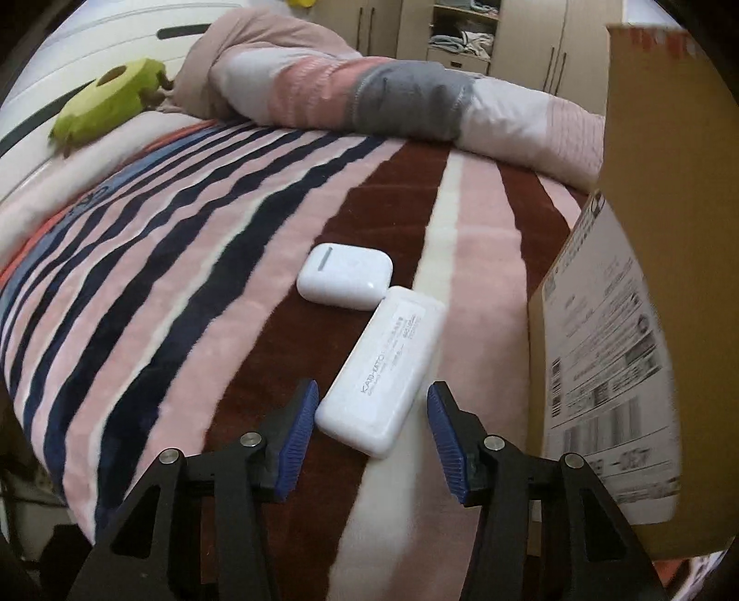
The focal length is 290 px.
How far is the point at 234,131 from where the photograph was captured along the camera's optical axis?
0.438 metres

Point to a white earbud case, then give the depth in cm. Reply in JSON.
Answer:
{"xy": [346, 277], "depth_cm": 15.5}

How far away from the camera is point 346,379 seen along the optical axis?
0.379 ft

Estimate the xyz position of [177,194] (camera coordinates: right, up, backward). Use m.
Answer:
(-0.224, 0.140, -0.253)

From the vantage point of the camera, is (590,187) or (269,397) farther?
(590,187)

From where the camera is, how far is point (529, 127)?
32.6 cm

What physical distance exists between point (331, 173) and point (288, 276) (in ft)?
0.549

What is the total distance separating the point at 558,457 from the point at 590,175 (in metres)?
0.510

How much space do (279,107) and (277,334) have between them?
0.476 metres

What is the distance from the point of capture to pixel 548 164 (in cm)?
35.7

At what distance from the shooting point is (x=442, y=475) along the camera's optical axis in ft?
0.343

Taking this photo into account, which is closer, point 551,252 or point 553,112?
point 551,252

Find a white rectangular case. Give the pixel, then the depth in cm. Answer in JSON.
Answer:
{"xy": [383, 370], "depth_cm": 11.9}

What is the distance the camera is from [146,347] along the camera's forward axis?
13.5 centimetres

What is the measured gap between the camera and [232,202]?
0.234 metres

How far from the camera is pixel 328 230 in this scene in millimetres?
202

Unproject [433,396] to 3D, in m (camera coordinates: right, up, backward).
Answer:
(0.026, -0.033, -0.109)

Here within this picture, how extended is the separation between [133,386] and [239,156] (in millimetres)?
347

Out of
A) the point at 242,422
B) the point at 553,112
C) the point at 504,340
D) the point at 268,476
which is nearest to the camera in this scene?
the point at 268,476
